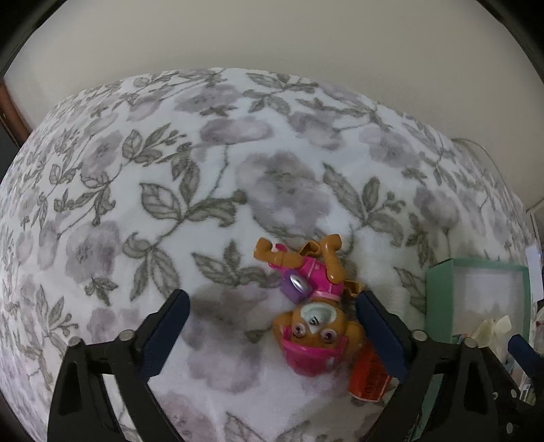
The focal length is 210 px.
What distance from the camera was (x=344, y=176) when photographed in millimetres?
158

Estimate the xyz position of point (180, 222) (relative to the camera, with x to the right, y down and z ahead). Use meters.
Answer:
(-0.063, -0.007, 0.136)

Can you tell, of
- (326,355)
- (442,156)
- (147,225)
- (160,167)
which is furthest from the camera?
(442,156)

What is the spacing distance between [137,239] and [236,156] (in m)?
0.10

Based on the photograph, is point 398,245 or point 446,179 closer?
point 398,245

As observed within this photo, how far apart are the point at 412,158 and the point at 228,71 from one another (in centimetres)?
26.2

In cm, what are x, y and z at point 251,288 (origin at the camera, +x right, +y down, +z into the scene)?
(-1.2, 3.3, 12.3)

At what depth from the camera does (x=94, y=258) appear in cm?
12.1

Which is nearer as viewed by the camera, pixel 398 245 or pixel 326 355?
pixel 326 355

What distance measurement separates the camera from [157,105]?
192 mm

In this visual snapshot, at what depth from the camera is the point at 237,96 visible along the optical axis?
0.642 feet

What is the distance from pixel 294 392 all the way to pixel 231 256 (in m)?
0.10

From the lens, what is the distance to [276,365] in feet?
0.35

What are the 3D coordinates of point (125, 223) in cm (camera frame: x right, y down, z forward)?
(-11.3, -0.8, 13.3)

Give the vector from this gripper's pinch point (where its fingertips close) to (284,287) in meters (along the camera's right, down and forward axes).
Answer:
(0.008, -0.005, -0.017)

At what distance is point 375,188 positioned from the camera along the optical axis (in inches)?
6.13

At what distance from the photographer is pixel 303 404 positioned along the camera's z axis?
95 millimetres

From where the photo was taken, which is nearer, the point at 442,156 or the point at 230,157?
the point at 230,157

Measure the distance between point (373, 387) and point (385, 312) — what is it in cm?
5.1

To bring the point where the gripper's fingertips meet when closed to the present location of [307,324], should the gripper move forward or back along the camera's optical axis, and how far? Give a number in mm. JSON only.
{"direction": "back", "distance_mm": 35}

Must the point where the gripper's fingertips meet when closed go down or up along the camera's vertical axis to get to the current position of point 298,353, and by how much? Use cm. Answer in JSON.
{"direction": "down", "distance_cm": 2.4}

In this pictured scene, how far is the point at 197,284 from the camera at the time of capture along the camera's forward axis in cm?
12.1

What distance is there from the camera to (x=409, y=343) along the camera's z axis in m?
0.06

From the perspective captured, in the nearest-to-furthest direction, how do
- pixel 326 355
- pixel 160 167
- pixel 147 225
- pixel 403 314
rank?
pixel 326 355 < pixel 403 314 < pixel 147 225 < pixel 160 167

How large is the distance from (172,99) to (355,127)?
21.5 centimetres

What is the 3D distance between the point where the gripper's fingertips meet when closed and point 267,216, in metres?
0.05

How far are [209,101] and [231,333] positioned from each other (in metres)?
0.23
